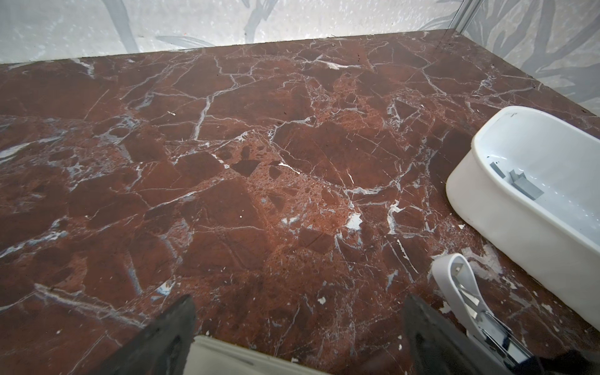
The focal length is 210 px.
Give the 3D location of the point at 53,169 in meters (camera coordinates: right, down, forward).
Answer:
(-0.244, -0.016, 0.209)

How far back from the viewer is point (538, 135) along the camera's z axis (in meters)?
0.25

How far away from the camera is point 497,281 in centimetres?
19.7

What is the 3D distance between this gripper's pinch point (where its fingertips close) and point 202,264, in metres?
0.12

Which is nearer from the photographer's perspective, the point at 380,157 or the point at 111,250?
the point at 111,250

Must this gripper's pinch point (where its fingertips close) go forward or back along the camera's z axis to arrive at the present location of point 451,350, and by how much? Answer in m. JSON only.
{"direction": "back", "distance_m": 0.029}

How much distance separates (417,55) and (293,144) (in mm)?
385

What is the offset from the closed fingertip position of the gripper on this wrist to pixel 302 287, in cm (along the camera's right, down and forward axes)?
(0.3, 2.8, 8.1)

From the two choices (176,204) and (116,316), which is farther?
(176,204)

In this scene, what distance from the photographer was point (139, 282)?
165 millimetres

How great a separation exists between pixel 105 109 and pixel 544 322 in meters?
0.50

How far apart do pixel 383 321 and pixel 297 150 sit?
184 millimetres

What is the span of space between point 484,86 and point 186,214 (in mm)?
552

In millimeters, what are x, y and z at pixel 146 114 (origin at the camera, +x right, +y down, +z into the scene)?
(-192, -84, 264)

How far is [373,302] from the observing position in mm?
176

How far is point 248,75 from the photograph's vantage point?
1.106ft

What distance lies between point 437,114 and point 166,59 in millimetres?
443

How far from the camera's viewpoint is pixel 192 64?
336mm

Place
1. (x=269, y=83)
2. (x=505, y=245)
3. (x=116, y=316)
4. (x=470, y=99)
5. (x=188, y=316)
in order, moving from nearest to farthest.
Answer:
(x=188, y=316) → (x=116, y=316) → (x=505, y=245) → (x=269, y=83) → (x=470, y=99)

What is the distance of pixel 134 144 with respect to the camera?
237 millimetres

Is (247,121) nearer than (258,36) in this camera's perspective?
Yes

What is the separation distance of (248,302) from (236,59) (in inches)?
13.93

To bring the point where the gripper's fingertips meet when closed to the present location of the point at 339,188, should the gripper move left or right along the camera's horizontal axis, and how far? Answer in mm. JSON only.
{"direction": "right", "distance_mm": 46}

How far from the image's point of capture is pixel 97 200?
7.76 inches

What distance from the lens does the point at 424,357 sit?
0.264 ft

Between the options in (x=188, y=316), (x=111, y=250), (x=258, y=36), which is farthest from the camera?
(x=258, y=36)

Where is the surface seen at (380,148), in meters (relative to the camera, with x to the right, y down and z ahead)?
(0.108, -0.047, 0.279)
